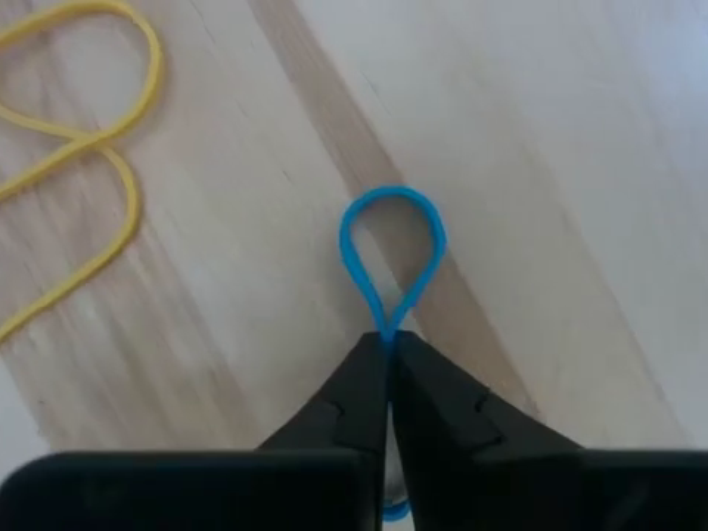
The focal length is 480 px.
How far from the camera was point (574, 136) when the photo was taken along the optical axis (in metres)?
0.111

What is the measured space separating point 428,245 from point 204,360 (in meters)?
0.058

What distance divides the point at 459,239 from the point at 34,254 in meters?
0.098

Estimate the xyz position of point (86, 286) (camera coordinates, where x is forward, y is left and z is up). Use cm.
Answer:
(10.9, 6.2, -0.5)

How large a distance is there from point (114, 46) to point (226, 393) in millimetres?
84

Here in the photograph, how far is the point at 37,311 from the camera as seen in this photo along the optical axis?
10.9 cm

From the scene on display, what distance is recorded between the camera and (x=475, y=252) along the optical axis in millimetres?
111

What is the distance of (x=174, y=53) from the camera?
10.9cm

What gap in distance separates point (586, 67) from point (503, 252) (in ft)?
0.154

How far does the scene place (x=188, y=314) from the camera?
0.110 m

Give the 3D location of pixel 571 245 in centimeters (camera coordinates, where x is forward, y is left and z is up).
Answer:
(11.1, -5.1, 0.5)

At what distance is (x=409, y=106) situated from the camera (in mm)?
110

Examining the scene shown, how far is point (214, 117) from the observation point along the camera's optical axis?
0.358ft

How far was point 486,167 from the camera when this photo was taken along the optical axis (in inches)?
4.36

